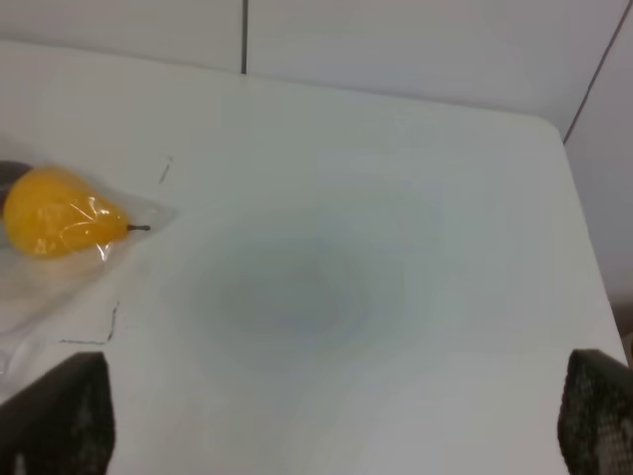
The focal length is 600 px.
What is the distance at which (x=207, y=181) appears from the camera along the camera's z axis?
0.571m

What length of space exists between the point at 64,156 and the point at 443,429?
413mm

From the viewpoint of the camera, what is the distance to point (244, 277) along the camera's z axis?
50.3 centimetres

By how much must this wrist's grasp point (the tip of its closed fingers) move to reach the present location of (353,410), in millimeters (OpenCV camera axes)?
(23, 94, 316)

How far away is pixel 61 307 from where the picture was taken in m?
0.465

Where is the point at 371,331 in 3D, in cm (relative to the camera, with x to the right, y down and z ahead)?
(4.2, 7.4, 48.2)

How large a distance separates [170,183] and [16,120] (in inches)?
6.79

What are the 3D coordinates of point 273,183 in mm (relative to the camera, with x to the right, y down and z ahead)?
(-43, -53, 579)

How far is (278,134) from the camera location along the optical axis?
62.8 cm

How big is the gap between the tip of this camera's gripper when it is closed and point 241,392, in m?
0.331

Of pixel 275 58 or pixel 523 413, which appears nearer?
pixel 523 413

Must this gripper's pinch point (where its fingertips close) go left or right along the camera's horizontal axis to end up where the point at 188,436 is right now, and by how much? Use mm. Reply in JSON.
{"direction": "left", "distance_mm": 90}

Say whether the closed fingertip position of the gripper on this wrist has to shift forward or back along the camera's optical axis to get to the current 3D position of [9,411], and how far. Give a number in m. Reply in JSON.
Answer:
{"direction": "back", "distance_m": 0.026}

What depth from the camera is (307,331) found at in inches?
18.72

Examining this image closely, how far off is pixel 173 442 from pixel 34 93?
407 millimetres

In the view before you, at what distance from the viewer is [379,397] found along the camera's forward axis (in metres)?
0.446

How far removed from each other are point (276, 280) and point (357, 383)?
111mm

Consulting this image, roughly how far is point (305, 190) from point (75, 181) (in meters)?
0.203

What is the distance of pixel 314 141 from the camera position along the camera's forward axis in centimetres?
62.7

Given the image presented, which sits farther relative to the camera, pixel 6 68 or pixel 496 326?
pixel 6 68

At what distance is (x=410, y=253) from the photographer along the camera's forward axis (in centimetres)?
54.1

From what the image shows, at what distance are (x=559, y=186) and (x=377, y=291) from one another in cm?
25.0

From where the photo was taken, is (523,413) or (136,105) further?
(136,105)

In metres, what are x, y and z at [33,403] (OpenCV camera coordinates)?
(-0.045, 0.026, 0.096)

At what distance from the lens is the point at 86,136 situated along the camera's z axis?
592 millimetres
